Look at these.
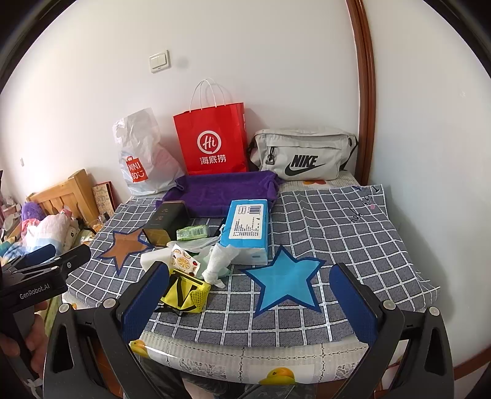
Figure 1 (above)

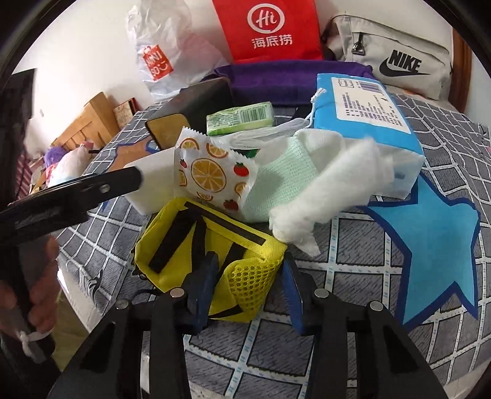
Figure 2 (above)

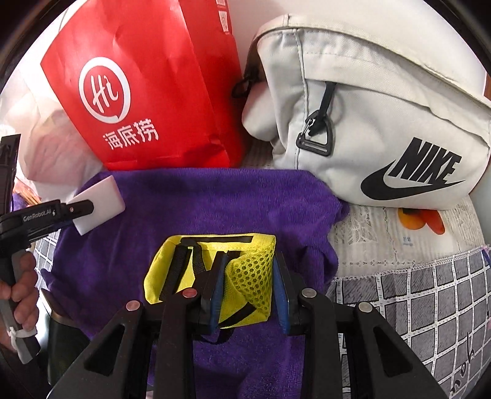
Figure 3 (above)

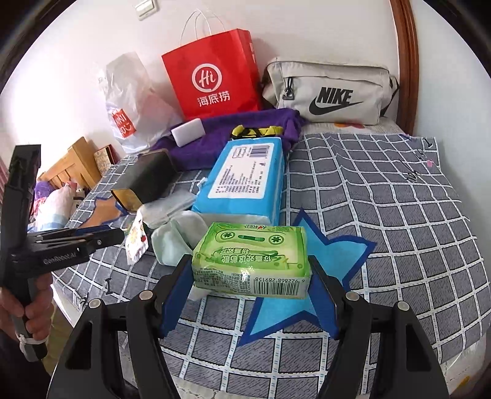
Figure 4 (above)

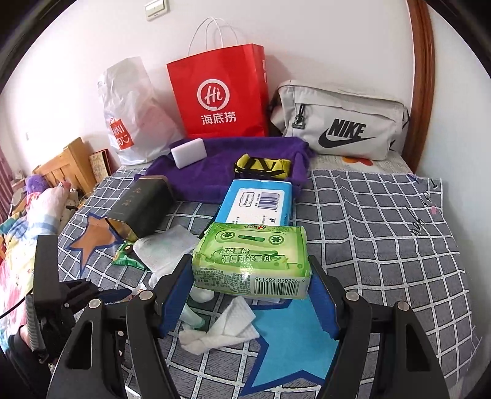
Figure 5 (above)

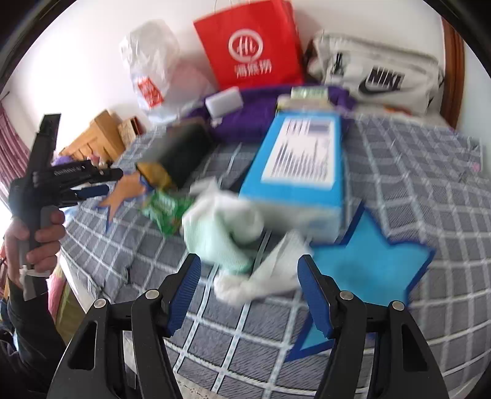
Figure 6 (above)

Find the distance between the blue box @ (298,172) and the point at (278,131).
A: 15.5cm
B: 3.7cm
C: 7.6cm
C
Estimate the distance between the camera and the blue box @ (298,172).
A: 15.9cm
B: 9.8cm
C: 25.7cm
A
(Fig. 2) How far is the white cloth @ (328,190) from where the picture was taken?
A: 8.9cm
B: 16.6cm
A
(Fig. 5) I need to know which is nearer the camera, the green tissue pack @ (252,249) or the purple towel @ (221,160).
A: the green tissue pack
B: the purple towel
A
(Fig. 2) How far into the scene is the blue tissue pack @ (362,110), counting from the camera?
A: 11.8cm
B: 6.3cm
A
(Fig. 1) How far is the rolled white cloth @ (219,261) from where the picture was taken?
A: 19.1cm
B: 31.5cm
B
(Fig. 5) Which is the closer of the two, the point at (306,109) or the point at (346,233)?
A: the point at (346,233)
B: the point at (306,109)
A
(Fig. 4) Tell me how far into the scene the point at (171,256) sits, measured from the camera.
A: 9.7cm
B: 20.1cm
B
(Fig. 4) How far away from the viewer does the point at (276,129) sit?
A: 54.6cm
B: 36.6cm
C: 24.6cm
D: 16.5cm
B
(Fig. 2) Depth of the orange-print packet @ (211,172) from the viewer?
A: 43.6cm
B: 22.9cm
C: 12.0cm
C
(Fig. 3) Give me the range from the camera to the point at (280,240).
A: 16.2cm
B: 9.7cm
A
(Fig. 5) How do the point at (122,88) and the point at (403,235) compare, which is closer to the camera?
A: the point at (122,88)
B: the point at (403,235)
B
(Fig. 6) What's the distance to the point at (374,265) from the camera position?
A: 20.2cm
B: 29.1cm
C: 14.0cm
C
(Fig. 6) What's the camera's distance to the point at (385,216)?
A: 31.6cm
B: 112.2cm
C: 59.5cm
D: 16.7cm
D
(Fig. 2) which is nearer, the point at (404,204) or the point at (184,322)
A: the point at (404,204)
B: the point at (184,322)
B
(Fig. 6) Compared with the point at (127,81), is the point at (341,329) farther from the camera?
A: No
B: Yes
A
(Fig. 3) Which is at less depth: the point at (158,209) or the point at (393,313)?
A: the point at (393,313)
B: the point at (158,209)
A
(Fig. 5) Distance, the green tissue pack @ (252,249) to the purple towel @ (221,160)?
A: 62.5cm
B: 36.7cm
B
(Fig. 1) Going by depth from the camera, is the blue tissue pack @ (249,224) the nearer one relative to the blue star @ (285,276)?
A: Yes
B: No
B
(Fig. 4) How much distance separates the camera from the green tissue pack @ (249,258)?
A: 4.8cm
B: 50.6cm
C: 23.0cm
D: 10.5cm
D
